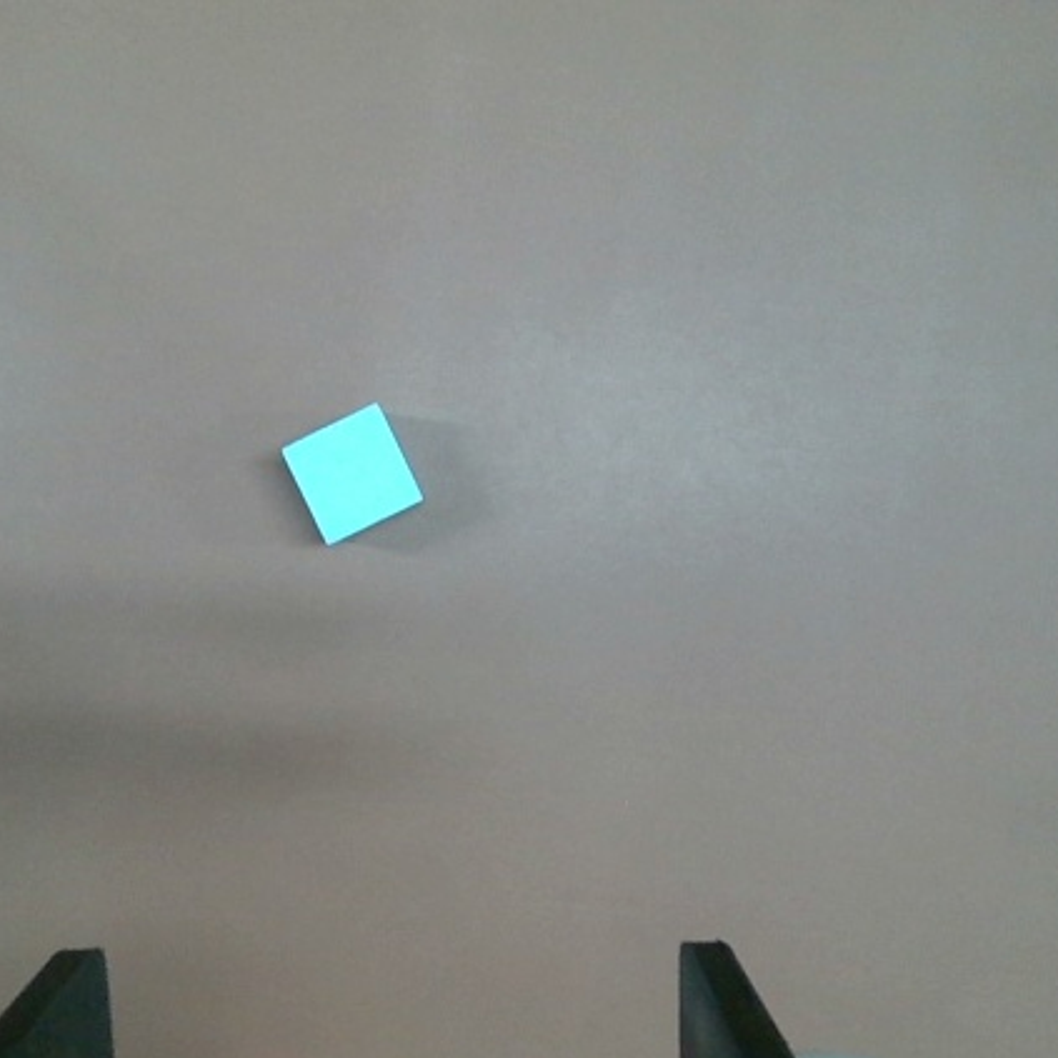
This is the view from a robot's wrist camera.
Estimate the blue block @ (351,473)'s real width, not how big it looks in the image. 0.057 m
